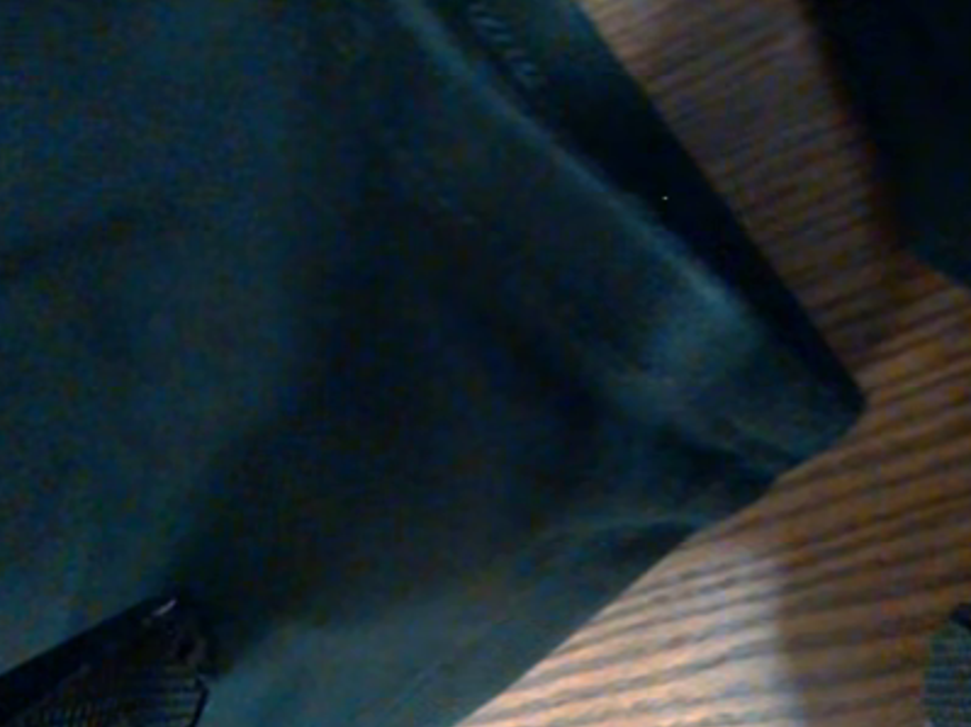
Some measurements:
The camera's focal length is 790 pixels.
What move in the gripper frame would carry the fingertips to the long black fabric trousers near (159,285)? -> Left by 2.2 inches, up by 1.4 inches, forward by 1.1 inches.
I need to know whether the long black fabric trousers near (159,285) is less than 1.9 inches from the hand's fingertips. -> No.
